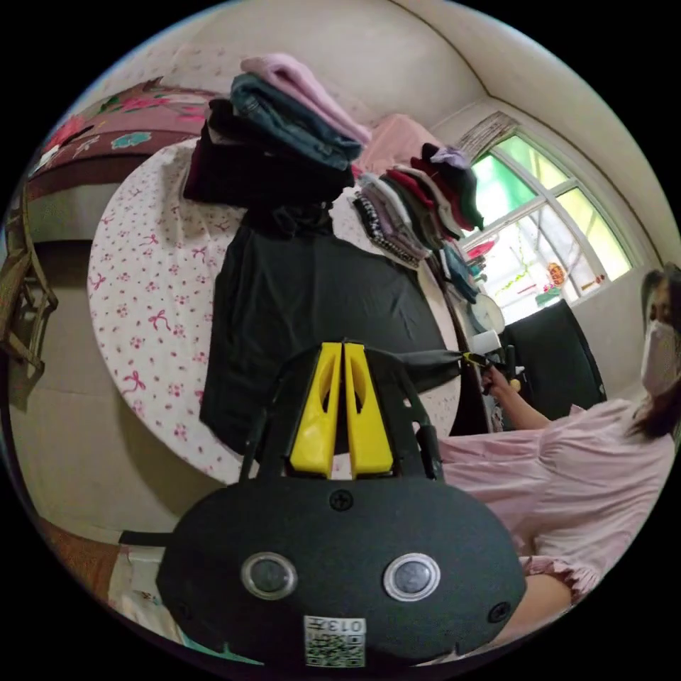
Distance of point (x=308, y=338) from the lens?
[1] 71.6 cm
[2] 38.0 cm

2

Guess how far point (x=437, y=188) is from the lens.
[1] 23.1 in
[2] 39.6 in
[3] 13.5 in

1

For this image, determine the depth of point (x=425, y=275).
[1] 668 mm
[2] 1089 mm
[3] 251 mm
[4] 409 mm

2

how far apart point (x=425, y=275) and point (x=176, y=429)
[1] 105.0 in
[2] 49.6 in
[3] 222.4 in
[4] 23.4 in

2

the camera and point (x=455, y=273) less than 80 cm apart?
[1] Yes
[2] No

2

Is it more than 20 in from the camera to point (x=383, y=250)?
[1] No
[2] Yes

2

